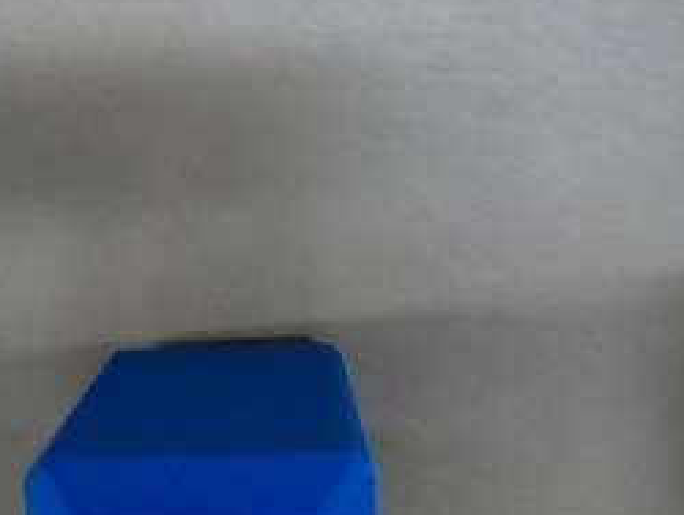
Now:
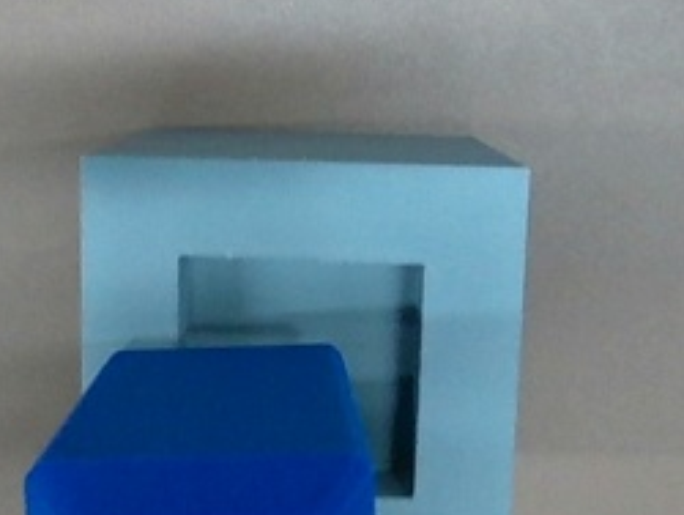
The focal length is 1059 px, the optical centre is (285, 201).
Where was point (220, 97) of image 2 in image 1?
out of view
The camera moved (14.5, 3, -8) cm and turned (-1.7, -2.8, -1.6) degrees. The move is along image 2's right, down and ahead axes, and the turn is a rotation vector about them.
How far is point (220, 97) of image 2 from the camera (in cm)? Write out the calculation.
Match in image 1: out of view, so can't triangulate
Depth by eye ≈ 29.2 cm
